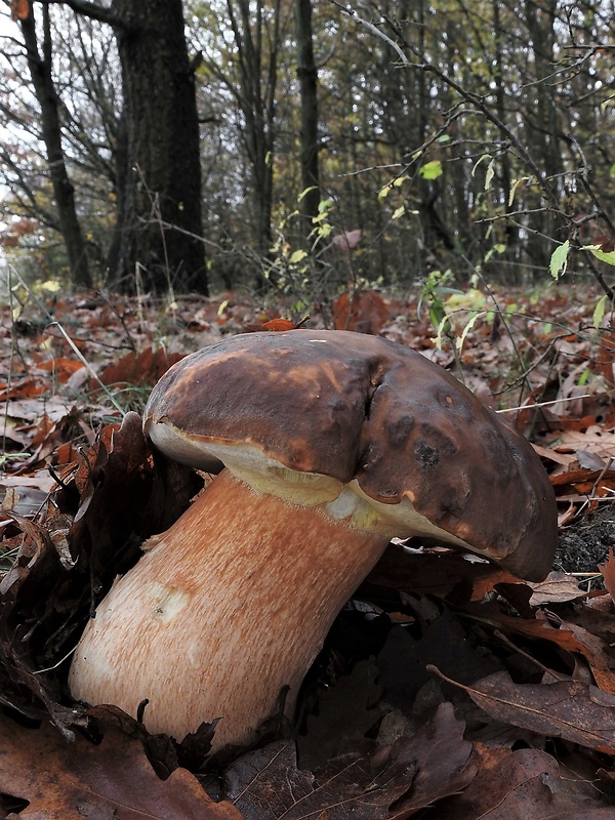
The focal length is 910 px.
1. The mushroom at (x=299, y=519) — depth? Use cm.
From the lens, the mushroom at (x=299, y=519) is about 27.5 centimetres away.
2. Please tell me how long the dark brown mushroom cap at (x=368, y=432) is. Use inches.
The actual length of the dark brown mushroom cap at (x=368, y=432) is close to 4.4 inches.
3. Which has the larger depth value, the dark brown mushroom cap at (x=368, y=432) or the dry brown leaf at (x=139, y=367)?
Of the dark brown mushroom cap at (x=368, y=432) and the dry brown leaf at (x=139, y=367), the more remote from the camera is the dry brown leaf.
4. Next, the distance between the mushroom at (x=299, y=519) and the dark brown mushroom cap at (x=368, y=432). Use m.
The distance of the mushroom at (x=299, y=519) from the dark brown mushroom cap at (x=368, y=432) is about 0.042 metres.
